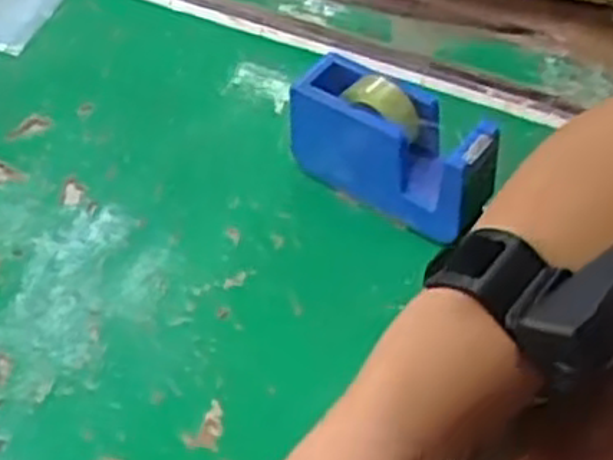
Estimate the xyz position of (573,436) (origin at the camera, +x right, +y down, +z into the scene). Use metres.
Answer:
(0.110, 0.085, 0.413)

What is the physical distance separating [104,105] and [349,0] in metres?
0.215

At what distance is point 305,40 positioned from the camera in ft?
2.517

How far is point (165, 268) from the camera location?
2.078 ft

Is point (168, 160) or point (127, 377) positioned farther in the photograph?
point (168, 160)

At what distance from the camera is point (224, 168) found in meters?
0.678

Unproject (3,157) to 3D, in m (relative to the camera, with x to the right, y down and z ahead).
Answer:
(-0.219, -0.052, 0.704)

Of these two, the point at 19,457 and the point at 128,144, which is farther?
the point at 128,144

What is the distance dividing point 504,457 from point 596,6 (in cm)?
42.6

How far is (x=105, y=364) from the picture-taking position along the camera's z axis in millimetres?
593

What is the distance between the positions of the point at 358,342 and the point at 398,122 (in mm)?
134

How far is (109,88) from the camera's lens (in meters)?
0.752

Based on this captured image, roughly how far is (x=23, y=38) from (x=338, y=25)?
0.898 ft

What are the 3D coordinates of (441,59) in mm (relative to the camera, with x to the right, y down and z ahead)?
(102, -129, 737)

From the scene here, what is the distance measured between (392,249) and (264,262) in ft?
0.271

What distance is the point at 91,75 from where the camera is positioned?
763 mm

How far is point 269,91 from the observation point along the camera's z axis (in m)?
0.717

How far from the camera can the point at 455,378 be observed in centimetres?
38.0

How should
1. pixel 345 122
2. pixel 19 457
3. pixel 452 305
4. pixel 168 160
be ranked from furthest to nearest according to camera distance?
pixel 168 160, pixel 345 122, pixel 19 457, pixel 452 305

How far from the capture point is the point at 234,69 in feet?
2.467

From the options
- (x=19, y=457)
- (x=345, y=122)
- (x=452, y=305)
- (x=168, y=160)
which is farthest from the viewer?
(x=168, y=160)

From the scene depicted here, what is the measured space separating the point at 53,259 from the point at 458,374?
0.349m
